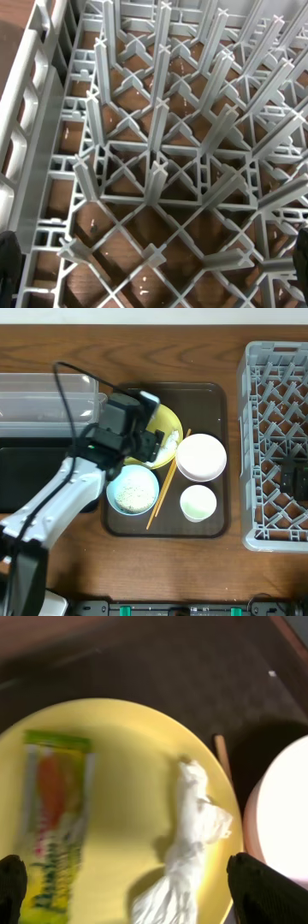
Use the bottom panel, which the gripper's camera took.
<question>I need to center on the green-and-yellow snack wrapper at (54, 830). Shift left or right?</question>
<answer>Left.</answer>
<question>Is 7.6 in more than the distance from the fingertips to the crumpled white tissue at (191, 838)?</question>
<answer>Yes.</answer>
<question>The yellow plate at (122, 745): nearer than 8 in to the end effector's fingertips?</question>
<answer>Yes.</answer>
<question>Question for the scene: gripper goes 2 in ahead in its facing direction — is the green-and-yellow snack wrapper at (54, 830) still beyond it?</question>
<answer>Yes.</answer>
